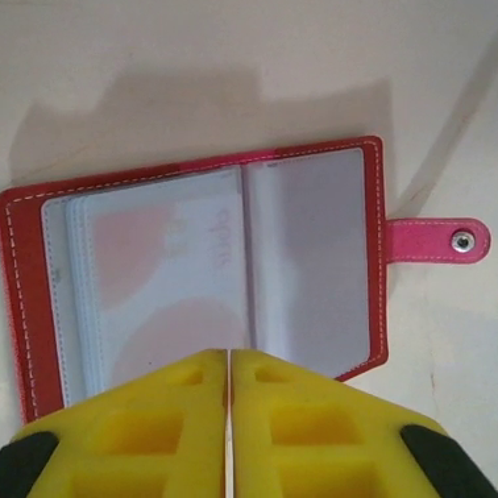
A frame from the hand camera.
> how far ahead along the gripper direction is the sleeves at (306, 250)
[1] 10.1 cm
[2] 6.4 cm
[1]
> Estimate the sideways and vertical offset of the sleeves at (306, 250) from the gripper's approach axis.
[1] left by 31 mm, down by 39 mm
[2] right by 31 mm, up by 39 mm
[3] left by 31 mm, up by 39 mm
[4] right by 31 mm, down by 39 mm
[4]
